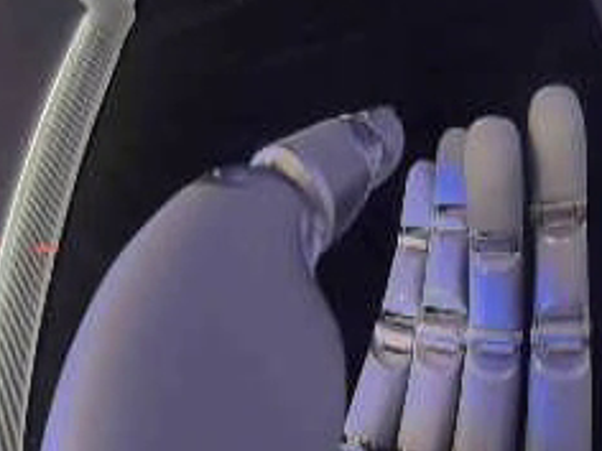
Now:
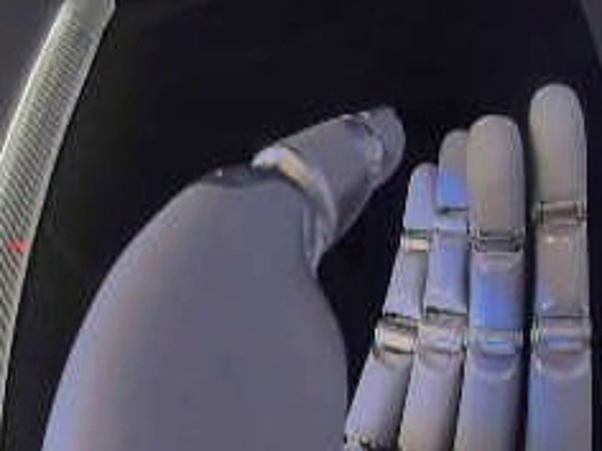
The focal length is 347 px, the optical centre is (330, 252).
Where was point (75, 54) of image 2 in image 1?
[97, 62]
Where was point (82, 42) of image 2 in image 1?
[104, 50]
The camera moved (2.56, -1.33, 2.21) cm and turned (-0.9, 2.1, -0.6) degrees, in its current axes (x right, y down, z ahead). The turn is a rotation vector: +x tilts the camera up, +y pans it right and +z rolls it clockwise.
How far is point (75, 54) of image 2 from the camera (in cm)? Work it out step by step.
Same point in image 1: (97, 62)
Lens distortion: too large to triangulate
Depth ≈ 104.4 cm
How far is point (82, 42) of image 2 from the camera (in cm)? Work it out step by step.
Same point in image 1: (104, 50)
Lens distortion: too large to triangulate
Depth ≈ 106.2 cm
